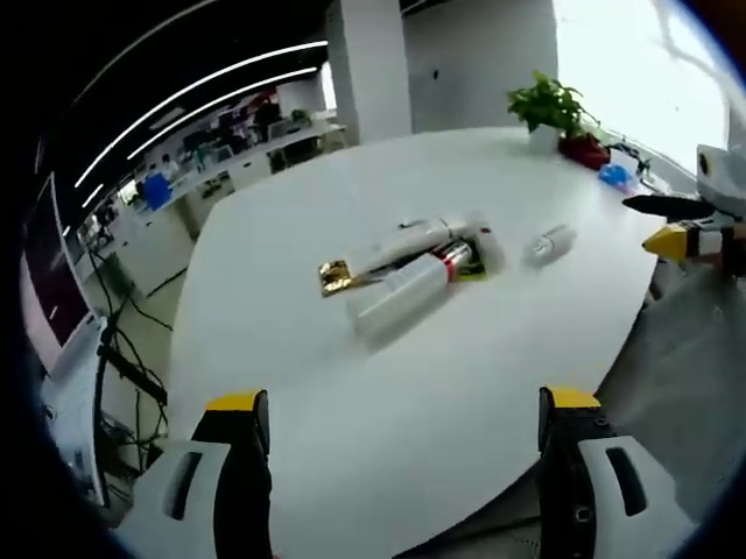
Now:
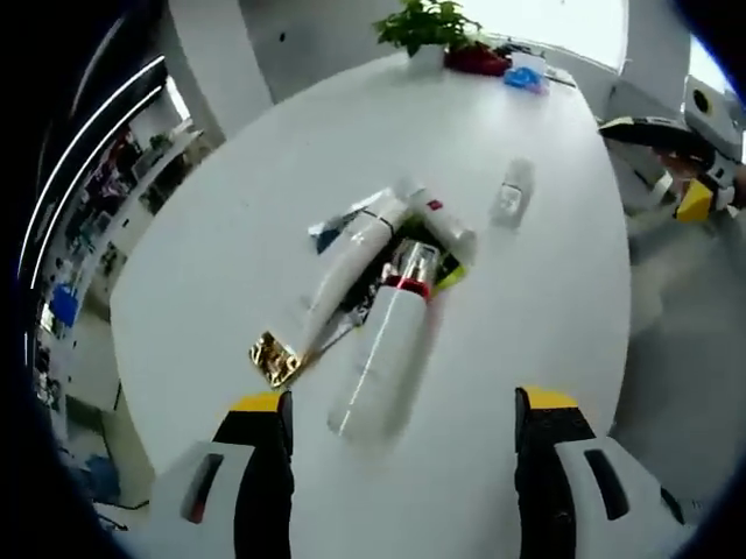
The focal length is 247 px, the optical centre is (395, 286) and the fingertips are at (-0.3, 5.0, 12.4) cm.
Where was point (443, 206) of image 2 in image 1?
[490, 232]
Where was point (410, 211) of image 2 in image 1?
[468, 229]
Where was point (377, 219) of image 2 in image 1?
[444, 225]
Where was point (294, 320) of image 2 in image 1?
[363, 256]
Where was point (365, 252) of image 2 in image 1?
[427, 240]
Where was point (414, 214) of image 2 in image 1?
[470, 232]
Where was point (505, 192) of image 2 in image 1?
[542, 241]
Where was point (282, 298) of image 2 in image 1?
[360, 248]
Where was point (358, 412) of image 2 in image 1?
[370, 314]
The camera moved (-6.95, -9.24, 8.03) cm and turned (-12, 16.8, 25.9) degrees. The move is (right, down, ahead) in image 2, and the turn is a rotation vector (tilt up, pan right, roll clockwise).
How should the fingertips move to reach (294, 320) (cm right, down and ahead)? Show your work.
Match in image 1: (363, 256)
Lens distortion: small
Corrected for the turn = (363, 256) rotated by (12, -16.8, -25.9) degrees = (259, 235)
Disparity in y = 235 - 320 = -85 px
Pixels from centre = 235 - 286 = -51 px
Depth = (focal length · move down - pixels from centre · move ahead) / disparity = (247 · (-9.24) - (-51) · 8.03) / (-85) = (-2282.28 - (-409.53)) / (-85) = -1872.75 / (-85) = 22.0 cm
Right of the camera ≈ -9.7 cm
Down from the camera ≈ 3.3 cm
From the fingertips = (right, down, depth) - fingertips = (-9.7, 3.3, 22.0) - (-0.3, 5.0, 12.4) = (-9.4, -1.7, 9.6) cm
Is that point where the fingertips would close? no
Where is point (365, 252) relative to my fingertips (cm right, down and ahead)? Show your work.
Match in image 1: (427, 240)
Lens distortion: small
Corrected for the turn = (427, 240) rotated by (12, -16.8, -25.9) degrees = (318, 190)
Disparity in y = 190 - 252 = -62 px
Pixels from centre = 190 - 286 = -96 px
Depth = (focal length · move down - pixels from centre · move ahead) / disparity = (247 · (-9.24) - (-96) · 8.03) / (-62) = (-2282.28 - (-770.88)) / (-62) = -1511.4 / (-62) = 24.4 cm
Right of the camera = (x - centre x) · depth / focal length = (365 - 395) · 24.4 / 247 = -3.0 cm
Down from the camera = (y - centre y) · depth / focal length = (252 - 286) · 24.4 / 247 = -3.4 cm
From the fingertips = (right, down, depth) - fingertips = (-3.0, -3.4, 24.4) - (-0.3, 5.0, 12.4) = (-2.7, -8.4, 12.0) cm
Is that point where the fingertips would close? no
